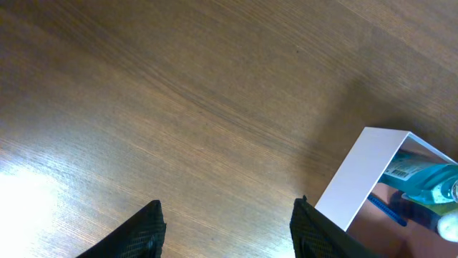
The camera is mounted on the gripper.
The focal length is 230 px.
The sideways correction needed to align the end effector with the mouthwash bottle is 10.1 inches to the right.
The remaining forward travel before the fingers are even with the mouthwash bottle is 6.9 inches.
